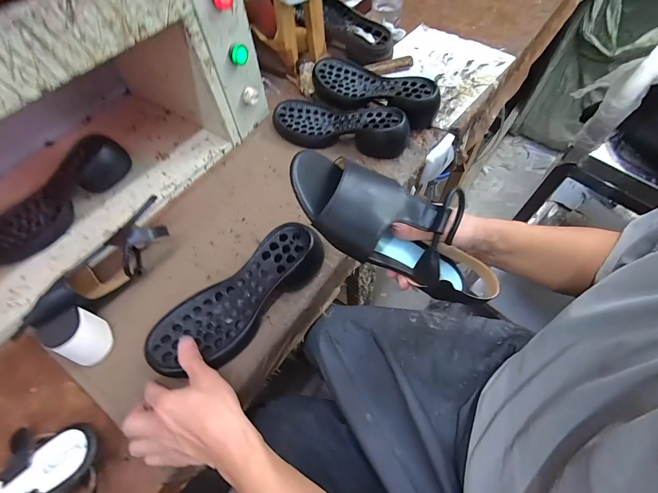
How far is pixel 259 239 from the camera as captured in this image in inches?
18.93

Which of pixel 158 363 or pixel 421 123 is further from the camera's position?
pixel 421 123

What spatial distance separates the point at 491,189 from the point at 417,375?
45.62 inches

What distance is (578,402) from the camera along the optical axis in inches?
10.46

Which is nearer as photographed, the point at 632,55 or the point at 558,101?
the point at 632,55

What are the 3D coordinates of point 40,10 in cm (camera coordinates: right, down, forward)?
(-27.4, -22.5, 29.9)

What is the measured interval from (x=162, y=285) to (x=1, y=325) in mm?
207

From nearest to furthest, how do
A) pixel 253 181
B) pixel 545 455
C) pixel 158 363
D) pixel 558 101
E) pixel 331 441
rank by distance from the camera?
pixel 545 455 < pixel 158 363 < pixel 331 441 < pixel 253 181 < pixel 558 101

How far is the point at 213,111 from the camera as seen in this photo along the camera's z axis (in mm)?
533

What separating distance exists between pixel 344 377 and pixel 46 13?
0.526 metres

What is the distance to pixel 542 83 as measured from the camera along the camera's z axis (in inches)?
51.43

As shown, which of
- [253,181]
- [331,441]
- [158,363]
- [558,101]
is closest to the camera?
[158,363]

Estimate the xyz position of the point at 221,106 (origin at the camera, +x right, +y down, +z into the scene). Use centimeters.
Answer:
(-17.9, -23.4, 52.4)

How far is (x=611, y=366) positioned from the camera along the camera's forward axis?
247mm

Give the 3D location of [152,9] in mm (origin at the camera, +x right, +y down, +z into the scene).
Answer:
(-208, -279, 370)

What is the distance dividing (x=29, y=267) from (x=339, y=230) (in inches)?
18.94

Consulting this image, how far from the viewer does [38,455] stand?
0.317 meters

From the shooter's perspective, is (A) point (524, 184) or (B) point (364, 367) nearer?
(B) point (364, 367)

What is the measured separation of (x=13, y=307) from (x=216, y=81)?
1.415ft

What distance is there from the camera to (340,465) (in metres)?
0.407

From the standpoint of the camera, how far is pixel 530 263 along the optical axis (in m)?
0.370

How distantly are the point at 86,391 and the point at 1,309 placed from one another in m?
0.182

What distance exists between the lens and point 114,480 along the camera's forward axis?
339mm
